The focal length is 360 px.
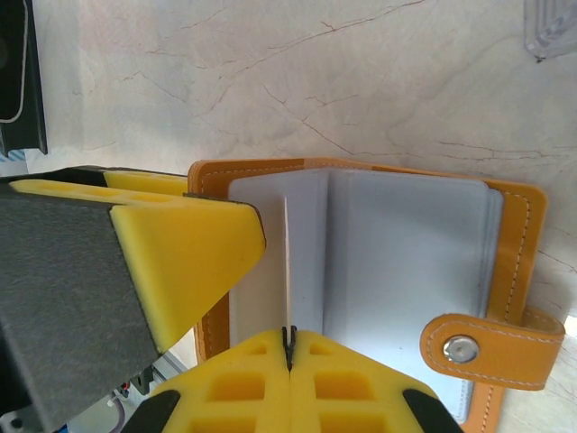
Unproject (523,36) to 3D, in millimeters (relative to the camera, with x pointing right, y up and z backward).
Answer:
(71, 54, -104)

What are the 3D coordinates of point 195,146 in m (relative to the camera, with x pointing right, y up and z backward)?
(-0.057, 0.046, -0.227)

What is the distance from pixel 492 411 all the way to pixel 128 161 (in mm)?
291

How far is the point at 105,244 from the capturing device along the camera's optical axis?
79 millimetres

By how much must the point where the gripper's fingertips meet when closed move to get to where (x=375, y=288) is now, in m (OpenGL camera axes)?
(0.031, 0.010, -0.033)

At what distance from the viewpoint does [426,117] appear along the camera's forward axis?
0.417 feet

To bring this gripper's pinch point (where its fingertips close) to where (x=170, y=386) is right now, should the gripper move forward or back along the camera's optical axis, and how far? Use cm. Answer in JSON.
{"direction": "back", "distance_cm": 2.8}

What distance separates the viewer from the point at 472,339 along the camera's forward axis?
0.10 metres

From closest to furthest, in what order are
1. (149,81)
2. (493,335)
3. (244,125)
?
(493,335) → (244,125) → (149,81)

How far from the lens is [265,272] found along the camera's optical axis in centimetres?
12.0

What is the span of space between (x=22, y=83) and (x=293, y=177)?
0.42m

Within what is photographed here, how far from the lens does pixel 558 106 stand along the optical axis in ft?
0.33

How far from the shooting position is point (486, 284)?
116 millimetres

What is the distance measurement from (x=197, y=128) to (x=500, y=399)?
0.664 feet

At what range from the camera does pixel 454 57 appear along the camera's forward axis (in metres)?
0.12

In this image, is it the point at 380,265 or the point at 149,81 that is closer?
the point at 380,265

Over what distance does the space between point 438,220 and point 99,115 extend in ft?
1.01

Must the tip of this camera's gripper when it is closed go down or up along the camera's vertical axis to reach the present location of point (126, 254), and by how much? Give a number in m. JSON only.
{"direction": "up", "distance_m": 0.027}

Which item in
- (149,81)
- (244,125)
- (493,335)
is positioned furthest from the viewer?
(149,81)

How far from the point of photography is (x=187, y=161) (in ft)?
0.78

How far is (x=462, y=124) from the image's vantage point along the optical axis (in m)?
0.12

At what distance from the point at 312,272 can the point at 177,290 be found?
53 mm

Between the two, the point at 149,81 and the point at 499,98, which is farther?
the point at 149,81

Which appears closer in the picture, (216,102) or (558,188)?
(558,188)

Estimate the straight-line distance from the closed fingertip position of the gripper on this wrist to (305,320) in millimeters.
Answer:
30

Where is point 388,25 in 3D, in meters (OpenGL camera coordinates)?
(0.038, 0.071, -0.129)
